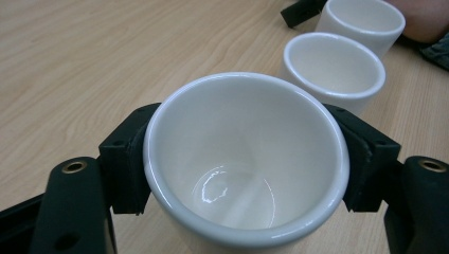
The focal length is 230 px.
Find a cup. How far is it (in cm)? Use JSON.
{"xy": [247, 162], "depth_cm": 12.3}
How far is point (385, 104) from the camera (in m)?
0.221
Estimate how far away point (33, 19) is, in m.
0.281
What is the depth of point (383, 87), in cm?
23.5
